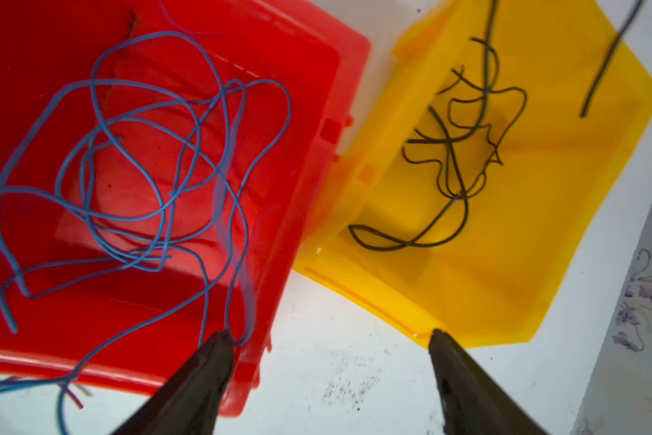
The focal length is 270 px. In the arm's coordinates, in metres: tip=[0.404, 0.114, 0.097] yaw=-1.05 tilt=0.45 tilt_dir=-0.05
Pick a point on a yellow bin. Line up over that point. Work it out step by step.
Yellow bin: pixel (563, 247)
Where the gripper would land: (294, 263)
Gap right in the picture ≈ 0.126 m
Gap up in the picture ≈ 0.022 m
Picture right, in the arm's axes = (cos(yaw), sin(yaw)) = (cos(-1.05), sin(-1.05)) = (0.498, -0.867)
Picture up, in the arm's axes = (-sin(yaw), cos(yaw)) = (0.867, 0.498)
Move = gap right · picture right + gap up · picture up = 0.126 · (0.498, -0.867) + 0.022 · (0.867, 0.498) = (0.082, -0.098) m
Goal = tip + move = (0.404, 0.114) + (0.082, -0.098) = (0.486, 0.016) m
Length of the move = √(0.082² + (-0.098)²) = 0.128 m
Already lined up (within 0.02 m)? 0.128 ≥ 0.02, so no
